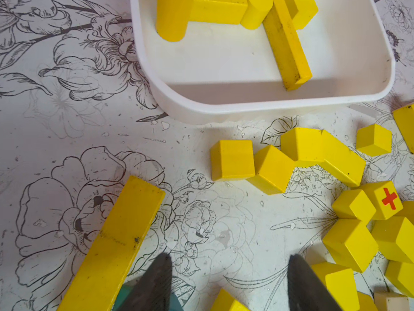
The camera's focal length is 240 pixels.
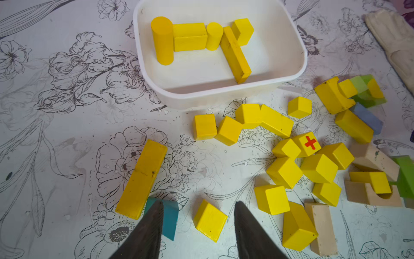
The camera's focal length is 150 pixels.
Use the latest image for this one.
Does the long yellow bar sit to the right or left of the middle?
Left
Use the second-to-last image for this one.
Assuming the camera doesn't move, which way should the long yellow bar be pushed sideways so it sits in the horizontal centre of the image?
Left
